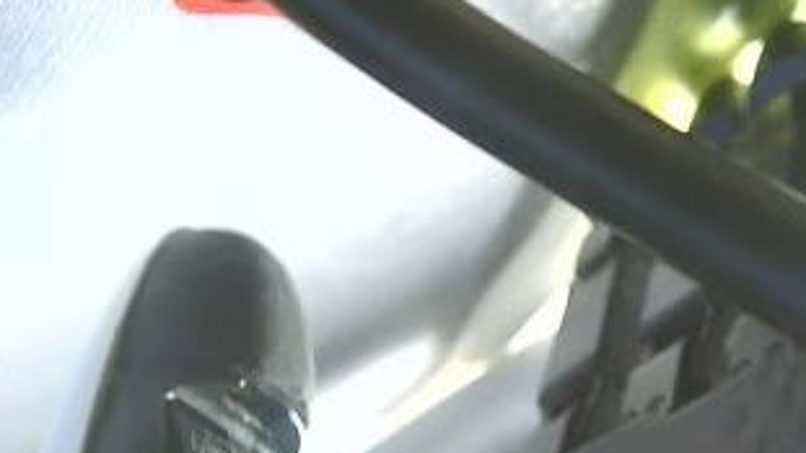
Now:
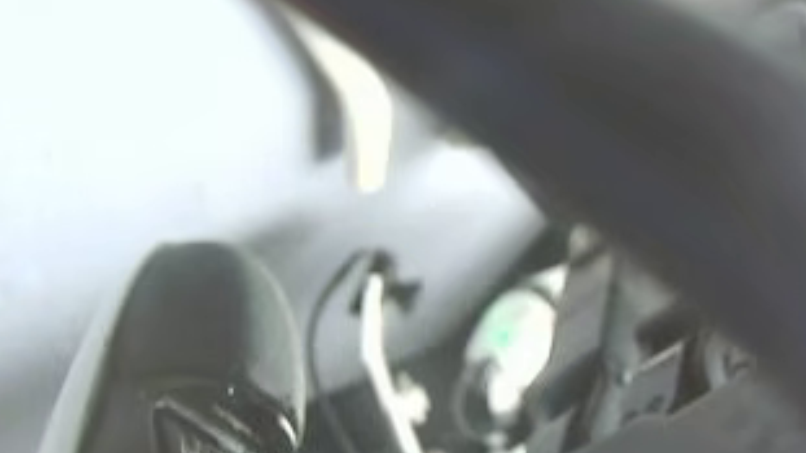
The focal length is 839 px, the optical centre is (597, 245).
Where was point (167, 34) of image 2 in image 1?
[376, 344]
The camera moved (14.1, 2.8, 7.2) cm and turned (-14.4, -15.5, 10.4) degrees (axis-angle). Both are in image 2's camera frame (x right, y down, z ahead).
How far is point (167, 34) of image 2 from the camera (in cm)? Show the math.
Match in image 1: (376, 344)
Lens distortion: small
With the camera's turn undone = (376, 344) rotated by (14.4, 15.5, -10.4) degrees = (610, 149)
Shift in x = 610 - 167 = 443 px
Pixels from centre = 610 - 597 = 13 px
Depth = (focal length * move right - pixels from centre * move ahead) / shift = (839 * 14.1 - 13 * 7.2) / 443 = (11829.9 - 93.6) / 443 = 11736.3 / 443 = 26.5 cm
